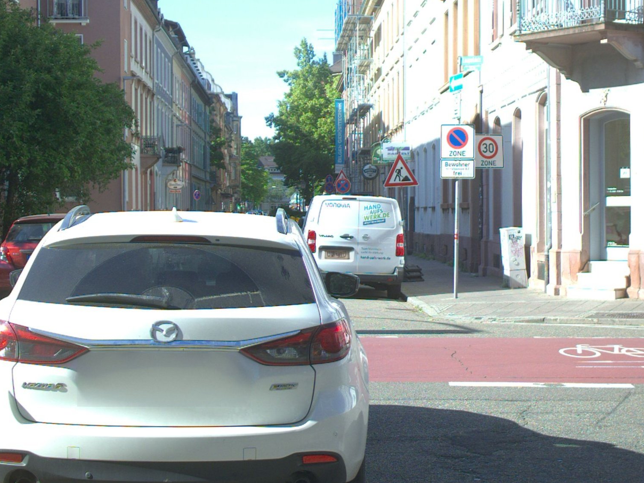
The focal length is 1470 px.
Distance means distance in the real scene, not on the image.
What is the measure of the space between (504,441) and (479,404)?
1594mm

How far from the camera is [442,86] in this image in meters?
46.3

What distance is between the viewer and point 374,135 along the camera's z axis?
72.9 metres

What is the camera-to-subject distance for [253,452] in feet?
19.3

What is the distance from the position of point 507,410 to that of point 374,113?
64.5 meters

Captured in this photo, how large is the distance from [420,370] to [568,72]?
1226cm

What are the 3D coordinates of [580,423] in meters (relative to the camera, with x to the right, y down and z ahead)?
(1.80, 1.25, 10.17)

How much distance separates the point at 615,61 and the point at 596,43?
0.45 m

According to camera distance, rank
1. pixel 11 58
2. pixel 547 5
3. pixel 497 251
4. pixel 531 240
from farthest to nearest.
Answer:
pixel 11 58, pixel 497 251, pixel 531 240, pixel 547 5

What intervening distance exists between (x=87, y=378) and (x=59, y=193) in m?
39.6

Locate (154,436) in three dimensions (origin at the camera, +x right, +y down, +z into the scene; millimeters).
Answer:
(-676, 783, 5928)

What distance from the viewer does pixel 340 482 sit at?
6.00 m

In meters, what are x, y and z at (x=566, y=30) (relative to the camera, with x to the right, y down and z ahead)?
(4.05, -3.47, 24.25)

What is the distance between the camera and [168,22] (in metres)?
78.8

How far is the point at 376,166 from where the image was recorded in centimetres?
6704

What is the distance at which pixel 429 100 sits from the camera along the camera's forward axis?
50.6 meters

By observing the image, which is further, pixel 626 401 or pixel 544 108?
pixel 544 108

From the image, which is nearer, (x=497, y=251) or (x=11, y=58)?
(x=497, y=251)

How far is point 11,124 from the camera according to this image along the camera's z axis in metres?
35.2

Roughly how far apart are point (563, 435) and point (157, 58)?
68012 mm

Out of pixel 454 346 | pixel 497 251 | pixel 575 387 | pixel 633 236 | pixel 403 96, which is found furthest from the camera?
pixel 403 96

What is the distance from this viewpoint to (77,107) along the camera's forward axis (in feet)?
119

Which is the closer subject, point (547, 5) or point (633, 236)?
point (547, 5)
